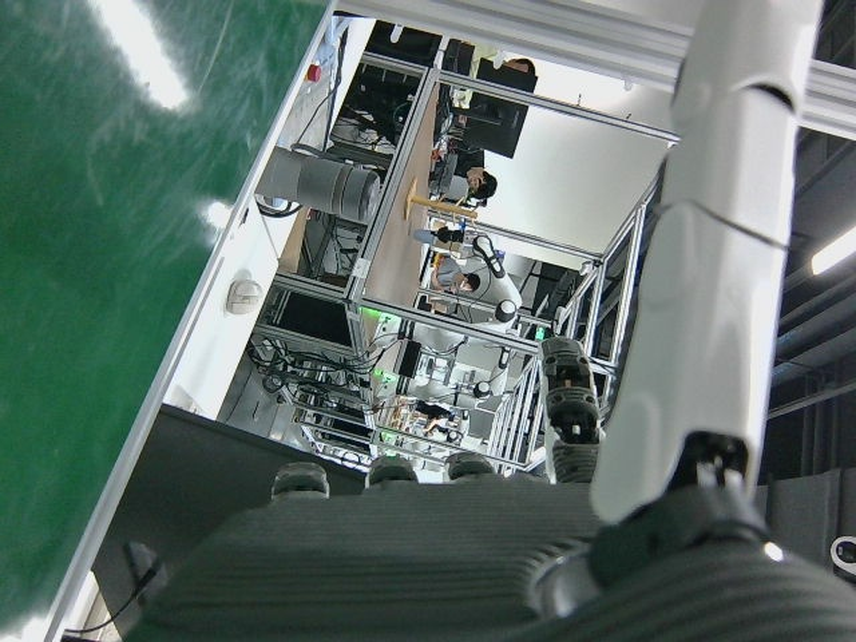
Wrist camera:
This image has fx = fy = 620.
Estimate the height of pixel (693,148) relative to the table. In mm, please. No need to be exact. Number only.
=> 141
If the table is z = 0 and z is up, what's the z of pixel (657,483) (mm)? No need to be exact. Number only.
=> 146
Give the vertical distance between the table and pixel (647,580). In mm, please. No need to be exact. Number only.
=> 146
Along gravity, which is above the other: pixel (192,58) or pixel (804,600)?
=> pixel (804,600)
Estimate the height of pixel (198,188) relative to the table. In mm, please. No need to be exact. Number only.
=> 0
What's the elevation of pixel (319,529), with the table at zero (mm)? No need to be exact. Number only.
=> 101
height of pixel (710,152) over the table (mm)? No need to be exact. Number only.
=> 142
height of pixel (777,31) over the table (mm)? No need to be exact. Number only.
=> 151
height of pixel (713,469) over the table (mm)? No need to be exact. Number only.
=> 151
